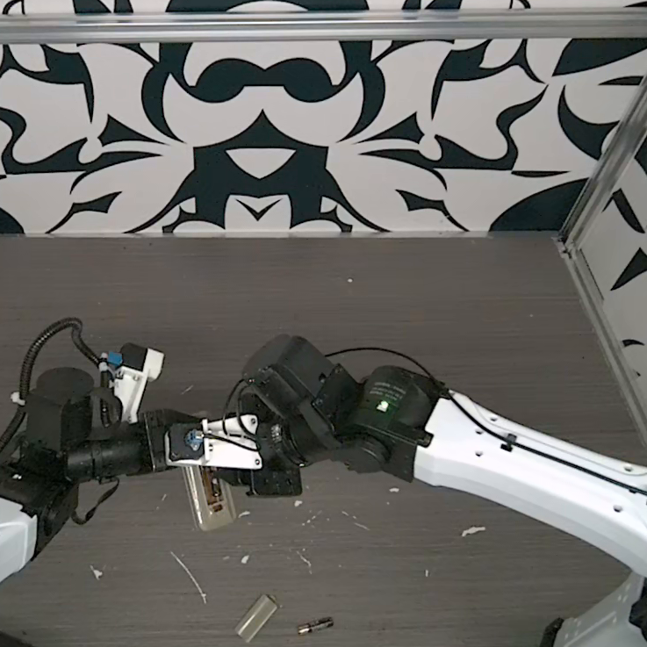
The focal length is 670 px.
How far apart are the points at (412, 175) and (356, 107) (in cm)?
17.6
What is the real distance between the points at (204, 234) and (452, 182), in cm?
45.7
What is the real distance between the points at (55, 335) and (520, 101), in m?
0.848
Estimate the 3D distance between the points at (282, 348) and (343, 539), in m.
0.443
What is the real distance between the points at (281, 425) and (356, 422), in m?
0.113
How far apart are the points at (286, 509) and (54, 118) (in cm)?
70.8
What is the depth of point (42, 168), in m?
1.143
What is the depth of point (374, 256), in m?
1.256
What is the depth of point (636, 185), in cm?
109.5
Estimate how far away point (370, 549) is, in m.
0.878
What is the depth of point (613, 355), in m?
1.119
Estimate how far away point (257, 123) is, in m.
1.096
